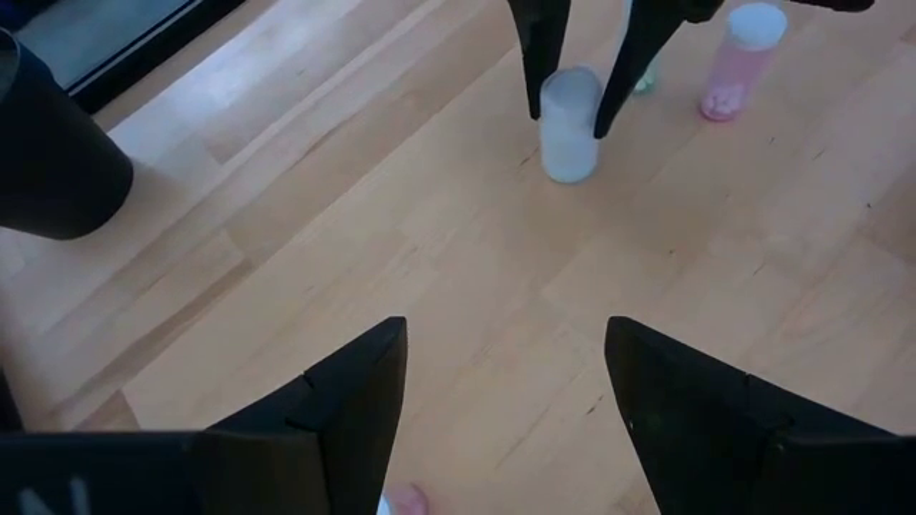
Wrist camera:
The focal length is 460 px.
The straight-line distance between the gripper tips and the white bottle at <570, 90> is 16.8 cm.
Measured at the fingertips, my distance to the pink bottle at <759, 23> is 22.9 cm.
